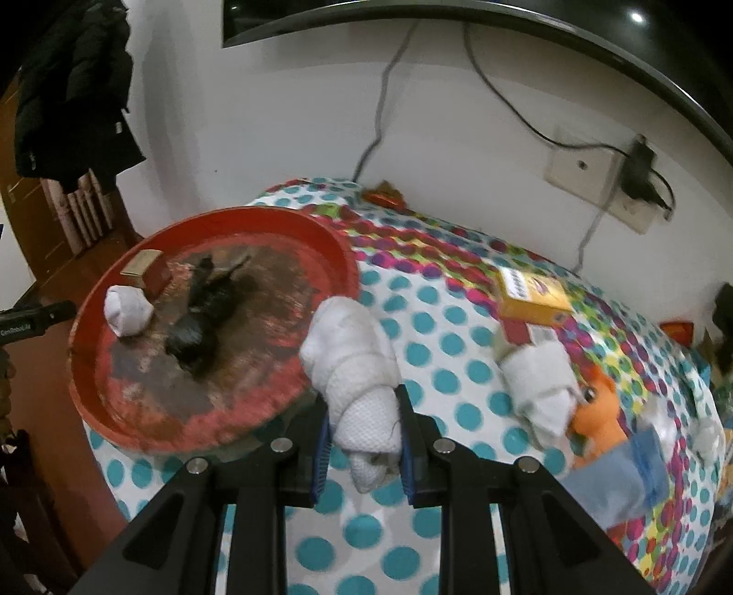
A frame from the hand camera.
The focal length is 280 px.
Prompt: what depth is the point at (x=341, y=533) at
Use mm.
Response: The camera is 136 mm from the point at (x=341, y=533).

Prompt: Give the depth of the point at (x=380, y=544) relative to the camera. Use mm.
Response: The camera is 132 mm from the point at (x=380, y=544).

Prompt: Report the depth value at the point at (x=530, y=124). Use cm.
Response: Maybe 24.7 cm.

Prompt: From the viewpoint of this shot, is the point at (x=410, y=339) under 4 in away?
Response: No

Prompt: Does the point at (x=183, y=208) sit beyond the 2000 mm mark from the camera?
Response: No

